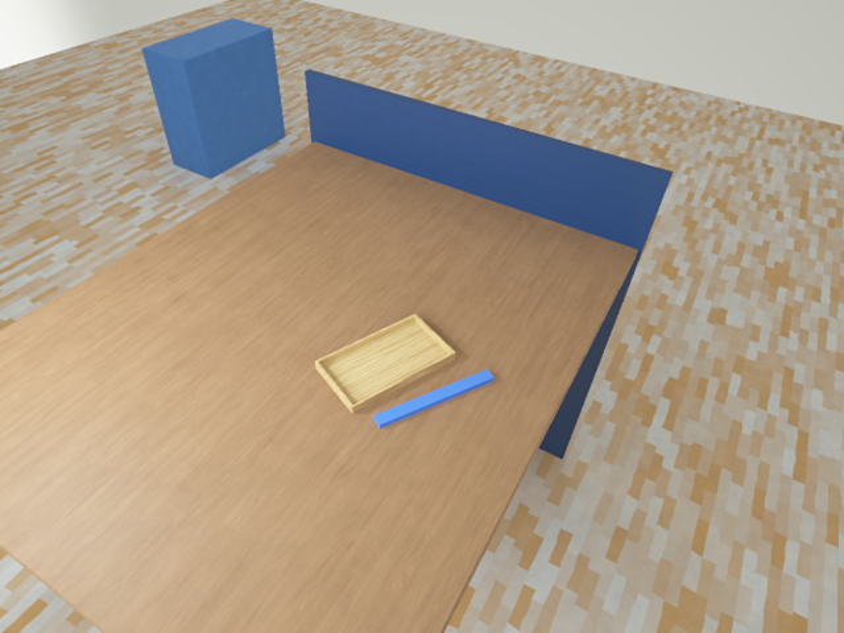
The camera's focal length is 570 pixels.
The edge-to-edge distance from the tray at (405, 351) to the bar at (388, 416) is 0.03 m.
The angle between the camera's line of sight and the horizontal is 43 degrees.
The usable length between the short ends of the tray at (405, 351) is 0.22 m.
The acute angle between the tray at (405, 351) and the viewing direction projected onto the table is 51 degrees.
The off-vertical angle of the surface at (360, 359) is 90 degrees.
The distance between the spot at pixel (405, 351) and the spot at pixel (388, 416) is 0.16 m.
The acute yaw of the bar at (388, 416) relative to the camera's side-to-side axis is 29 degrees.
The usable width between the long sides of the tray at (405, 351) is 0.12 m.
